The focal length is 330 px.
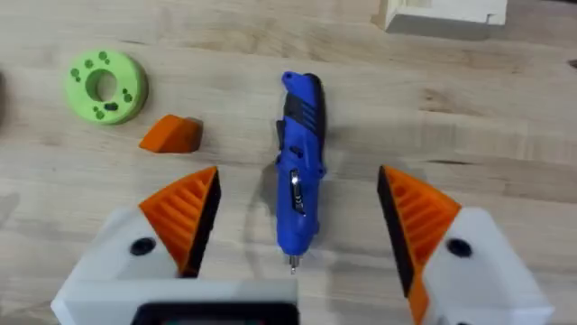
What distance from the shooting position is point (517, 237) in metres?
0.390

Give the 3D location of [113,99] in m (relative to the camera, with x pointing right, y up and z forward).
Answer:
(-0.208, 0.067, 0.382)

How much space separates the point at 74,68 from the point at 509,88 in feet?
1.673

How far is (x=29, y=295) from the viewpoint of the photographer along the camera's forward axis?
40.9cm

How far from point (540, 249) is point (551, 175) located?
88 millimetres

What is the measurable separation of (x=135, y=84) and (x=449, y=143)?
0.374 meters

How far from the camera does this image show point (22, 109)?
40.6 cm

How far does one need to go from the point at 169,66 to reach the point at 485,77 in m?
0.378

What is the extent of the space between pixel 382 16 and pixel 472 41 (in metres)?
0.110

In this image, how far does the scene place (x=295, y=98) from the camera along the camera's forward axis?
0.362 m

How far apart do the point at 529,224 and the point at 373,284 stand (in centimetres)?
19.7

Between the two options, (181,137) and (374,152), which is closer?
(181,137)

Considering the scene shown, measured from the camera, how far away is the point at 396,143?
393mm

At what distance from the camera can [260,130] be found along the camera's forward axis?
0.398m

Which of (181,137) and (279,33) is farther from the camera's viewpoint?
(279,33)

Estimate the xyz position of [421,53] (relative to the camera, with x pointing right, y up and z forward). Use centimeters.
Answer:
(15.3, 12.3, 39.1)

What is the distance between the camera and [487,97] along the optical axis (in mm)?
389

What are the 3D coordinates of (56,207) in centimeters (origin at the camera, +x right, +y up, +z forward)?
(-29.1, -6.1, 40.6)

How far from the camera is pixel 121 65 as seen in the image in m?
0.381

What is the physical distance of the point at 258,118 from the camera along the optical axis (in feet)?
1.305
